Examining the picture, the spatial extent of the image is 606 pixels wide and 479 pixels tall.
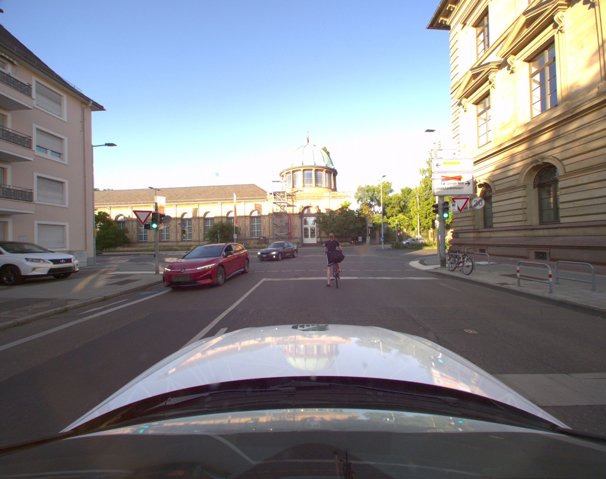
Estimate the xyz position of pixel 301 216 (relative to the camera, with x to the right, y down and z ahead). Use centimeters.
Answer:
(-117, -418, 4448)

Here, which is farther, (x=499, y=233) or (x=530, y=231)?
(x=499, y=233)

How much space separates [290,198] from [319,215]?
21.7 ft

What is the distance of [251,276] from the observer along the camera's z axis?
9.89 metres

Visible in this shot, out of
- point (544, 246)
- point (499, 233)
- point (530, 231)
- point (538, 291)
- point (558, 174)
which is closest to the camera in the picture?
point (538, 291)

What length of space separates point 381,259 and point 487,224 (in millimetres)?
6609

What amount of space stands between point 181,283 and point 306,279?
435 cm

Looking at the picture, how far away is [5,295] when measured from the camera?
6.94m

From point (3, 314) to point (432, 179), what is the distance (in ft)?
49.5

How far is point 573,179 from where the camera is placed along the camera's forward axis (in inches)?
323

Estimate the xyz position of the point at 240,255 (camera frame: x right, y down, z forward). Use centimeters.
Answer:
(-304, 80, 1031)

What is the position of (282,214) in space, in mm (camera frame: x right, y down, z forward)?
(-4883, -4614, 45043)

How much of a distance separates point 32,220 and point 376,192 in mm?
76834

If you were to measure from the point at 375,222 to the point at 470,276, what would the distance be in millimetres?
42094

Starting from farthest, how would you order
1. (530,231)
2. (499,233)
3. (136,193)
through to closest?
(136,193) > (499,233) > (530,231)

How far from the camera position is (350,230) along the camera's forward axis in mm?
41506

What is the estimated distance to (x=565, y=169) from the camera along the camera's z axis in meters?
8.49

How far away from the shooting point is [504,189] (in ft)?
36.7

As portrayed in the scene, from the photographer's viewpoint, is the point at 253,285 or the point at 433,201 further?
the point at 433,201

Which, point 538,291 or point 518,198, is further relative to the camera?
point 518,198

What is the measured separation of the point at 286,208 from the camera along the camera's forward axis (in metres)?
43.0

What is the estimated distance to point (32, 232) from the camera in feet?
40.7

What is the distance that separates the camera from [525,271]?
867 centimetres
